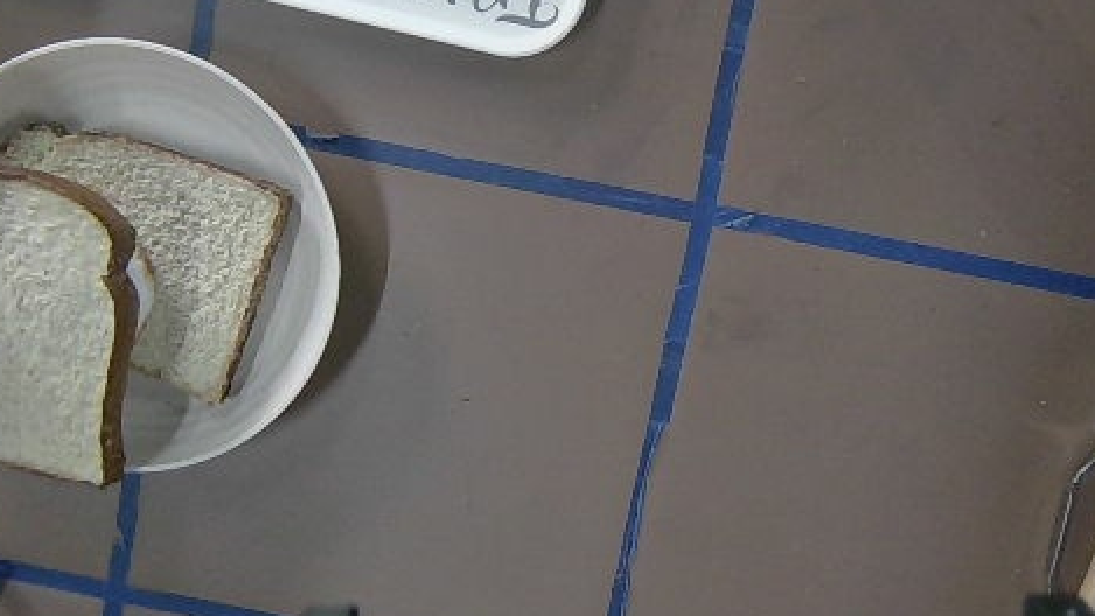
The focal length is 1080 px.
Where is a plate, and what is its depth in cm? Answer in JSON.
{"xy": [129, 87], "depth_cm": 49.3}
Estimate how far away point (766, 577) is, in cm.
52.0
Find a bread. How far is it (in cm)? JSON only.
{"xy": [22, 302], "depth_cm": 45.1}
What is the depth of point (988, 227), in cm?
50.0
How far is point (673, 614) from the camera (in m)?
0.52
